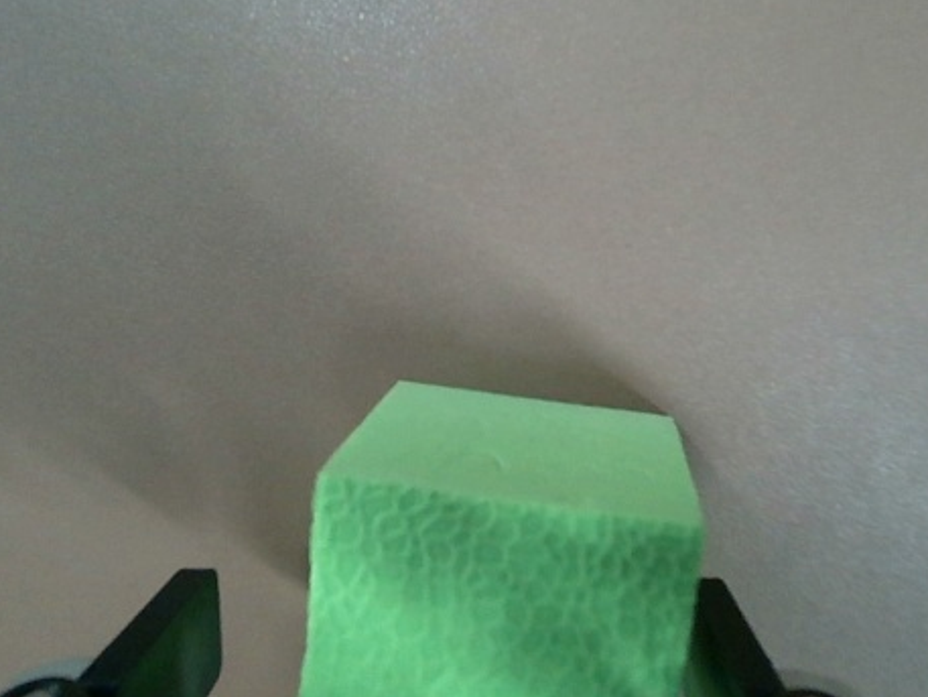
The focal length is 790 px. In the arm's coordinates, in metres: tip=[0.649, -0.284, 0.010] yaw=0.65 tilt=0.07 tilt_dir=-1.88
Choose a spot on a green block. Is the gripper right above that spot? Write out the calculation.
Green block: pixel (506, 543)
Where the gripper would land: (452, 615)
Gap right in the picture ~ 0.014 m
Gap up in the picture ~ 0.036 m
Picture right, in the arm's axes = (cos(yaw), sin(yaw)) = (cos(0.65), sin(0.65)) = (0.796, 0.605)
Picture up, in the arm's axes = (-sin(yaw), cos(yaw)) = (-0.605, 0.796)
Move = gap right * picture right + gap up * picture up = 0.014 * (0.796, 0.605) + 0.036 * (-0.605, 0.796) = (-0.011, 0.037) m
New position = tip + move = (0.649, -0.284) + (-0.011, 0.037) = (0.638, -0.247) m
Length of the move = sqrt((-0.011)**2 + 0.037**2) = 0.039 m
Lined up (within 0.02 m)? 0.039 >= 0.02, so no
